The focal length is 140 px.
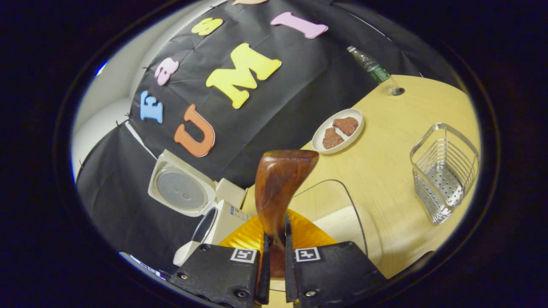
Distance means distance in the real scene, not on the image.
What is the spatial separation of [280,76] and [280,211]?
63.2cm

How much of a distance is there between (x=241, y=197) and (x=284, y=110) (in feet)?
1.757

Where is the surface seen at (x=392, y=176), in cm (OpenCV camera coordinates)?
(21.0, 4.1, 17.7)

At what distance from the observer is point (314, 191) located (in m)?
0.339

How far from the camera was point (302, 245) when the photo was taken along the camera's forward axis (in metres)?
0.076

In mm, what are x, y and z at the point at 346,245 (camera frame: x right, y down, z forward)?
(44, 63, 60)

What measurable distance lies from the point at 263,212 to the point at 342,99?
63.7 centimetres

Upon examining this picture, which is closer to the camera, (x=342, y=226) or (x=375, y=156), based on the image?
(x=342, y=226)

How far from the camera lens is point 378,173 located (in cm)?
21.1

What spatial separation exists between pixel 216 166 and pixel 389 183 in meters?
0.821

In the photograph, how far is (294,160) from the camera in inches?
2.81

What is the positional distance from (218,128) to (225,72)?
0.361 m

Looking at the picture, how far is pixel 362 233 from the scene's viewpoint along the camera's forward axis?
5.74 inches

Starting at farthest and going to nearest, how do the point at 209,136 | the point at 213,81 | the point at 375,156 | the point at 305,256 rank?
the point at 209,136, the point at 213,81, the point at 375,156, the point at 305,256

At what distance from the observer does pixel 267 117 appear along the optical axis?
25.09 inches

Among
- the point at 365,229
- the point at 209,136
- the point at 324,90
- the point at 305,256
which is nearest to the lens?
the point at 305,256

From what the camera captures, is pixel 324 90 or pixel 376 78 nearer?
pixel 376 78

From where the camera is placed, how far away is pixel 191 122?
2.249 ft

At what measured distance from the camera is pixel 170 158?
0.316m

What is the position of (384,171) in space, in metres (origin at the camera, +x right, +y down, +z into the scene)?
(0.209, 0.033, 0.201)

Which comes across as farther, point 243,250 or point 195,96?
point 195,96

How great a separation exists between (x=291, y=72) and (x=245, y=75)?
22.6 cm

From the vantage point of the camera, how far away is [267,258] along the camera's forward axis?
0.062 meters
